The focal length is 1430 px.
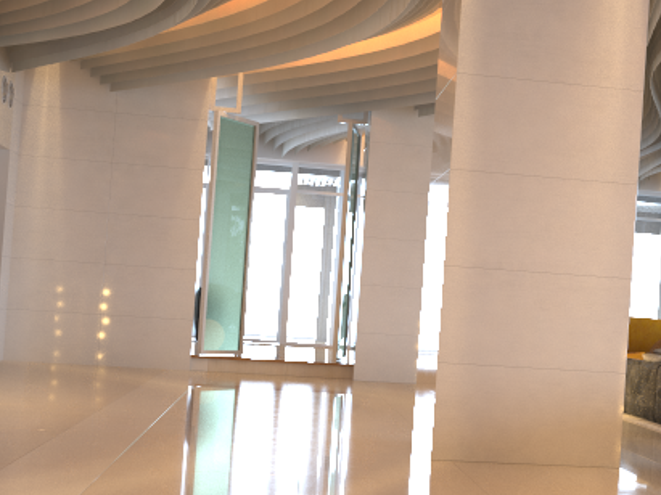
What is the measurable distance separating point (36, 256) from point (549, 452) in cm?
1106

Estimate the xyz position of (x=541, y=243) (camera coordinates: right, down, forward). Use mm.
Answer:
(1363, -28, 9212)

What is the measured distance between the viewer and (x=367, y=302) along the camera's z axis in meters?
18.8

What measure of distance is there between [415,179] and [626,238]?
967cm

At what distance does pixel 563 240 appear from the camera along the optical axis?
30.3 feet

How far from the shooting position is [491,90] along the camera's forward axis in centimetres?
924

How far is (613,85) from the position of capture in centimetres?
927

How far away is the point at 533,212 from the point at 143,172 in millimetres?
10474

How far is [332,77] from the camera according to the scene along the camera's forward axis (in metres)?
18.3

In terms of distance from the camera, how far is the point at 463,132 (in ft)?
30.2

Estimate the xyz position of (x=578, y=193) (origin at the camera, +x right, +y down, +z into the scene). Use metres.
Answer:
(1.61, -0.36, 9.24)

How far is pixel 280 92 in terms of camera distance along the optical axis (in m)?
19.7

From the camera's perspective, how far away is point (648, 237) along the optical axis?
2668 centimetres

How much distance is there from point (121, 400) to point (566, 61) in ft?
18.2

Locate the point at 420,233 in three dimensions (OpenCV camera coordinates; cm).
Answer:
(118, -18, 1881)

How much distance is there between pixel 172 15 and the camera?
1403cm

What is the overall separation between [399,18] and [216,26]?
341 cm
